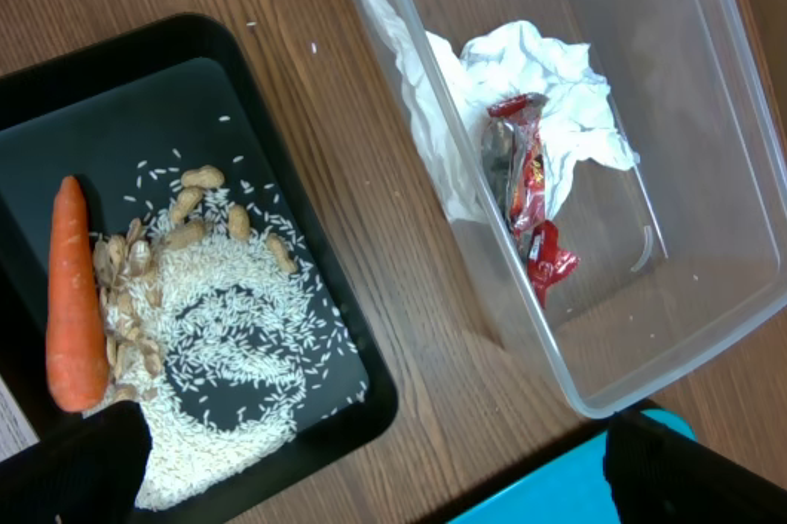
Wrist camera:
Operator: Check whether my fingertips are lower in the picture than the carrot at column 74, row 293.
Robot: yes
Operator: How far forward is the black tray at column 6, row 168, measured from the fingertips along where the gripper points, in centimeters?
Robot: 20.0 centimeters
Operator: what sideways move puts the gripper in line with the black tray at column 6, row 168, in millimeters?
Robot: left: 216 millimeters
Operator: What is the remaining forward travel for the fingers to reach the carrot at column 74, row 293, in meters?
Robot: 0.162 meters
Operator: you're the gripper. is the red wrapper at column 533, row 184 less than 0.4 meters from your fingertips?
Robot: yes
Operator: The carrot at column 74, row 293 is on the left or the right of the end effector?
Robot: left
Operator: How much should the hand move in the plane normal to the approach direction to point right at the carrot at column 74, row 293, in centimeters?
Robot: left: 17.1 centimeters, down: 6.4 centimeters
